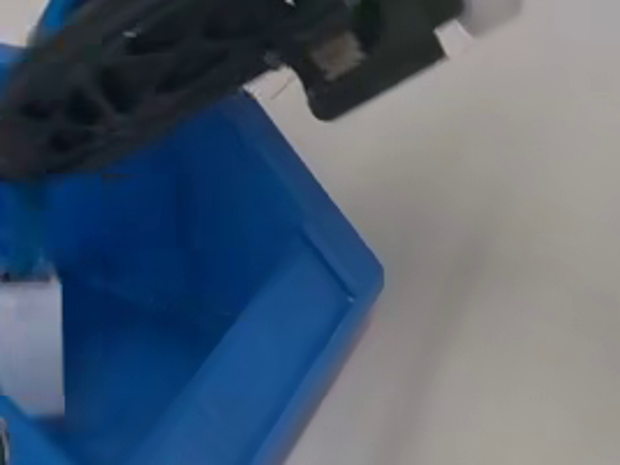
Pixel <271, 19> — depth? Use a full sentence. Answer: The camera is separated from pixel <271, 19> by 0.177 metres.
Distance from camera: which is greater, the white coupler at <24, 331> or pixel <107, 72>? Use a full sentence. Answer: As for the white coupler at <24, 331> and pixel <107, 72>, the farther away is the white coupler at <24, 331>.
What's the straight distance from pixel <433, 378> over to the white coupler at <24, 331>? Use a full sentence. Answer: The estimated distance from the white coupler at <24, 331> to pixel <433, 378> is 0.112 metres.
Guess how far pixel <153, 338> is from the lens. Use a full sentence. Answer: Looking through the camera, pixel <153, 338> is about 0.275 metres away.
